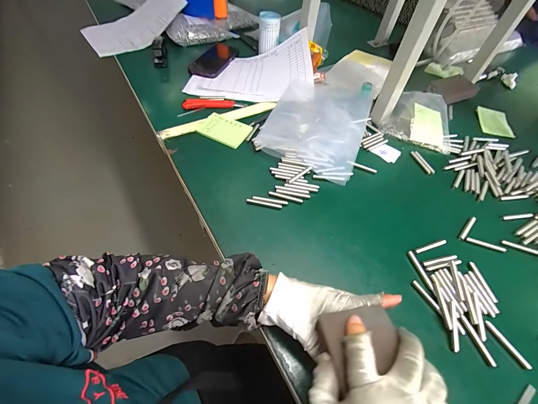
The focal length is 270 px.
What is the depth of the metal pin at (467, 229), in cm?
43.5
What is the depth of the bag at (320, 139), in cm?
56.6
